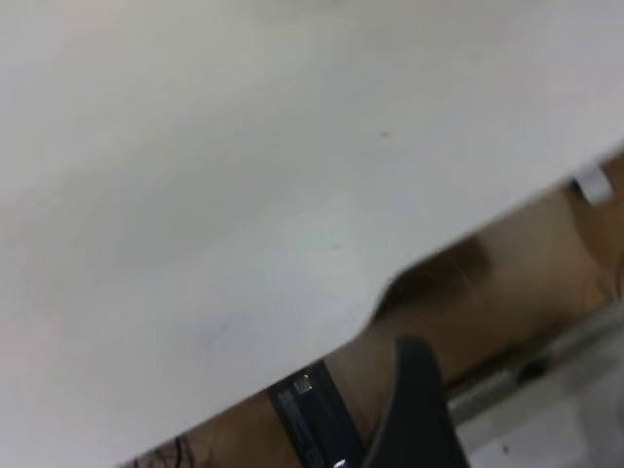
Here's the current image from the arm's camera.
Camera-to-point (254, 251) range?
Roughly 0.398 metres
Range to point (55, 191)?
Roughly 0.401 metres
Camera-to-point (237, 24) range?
Roughly 0.433 metres
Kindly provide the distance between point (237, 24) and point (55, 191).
Roughly 0.173 metres
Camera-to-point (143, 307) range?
Roughly 0.387 metres
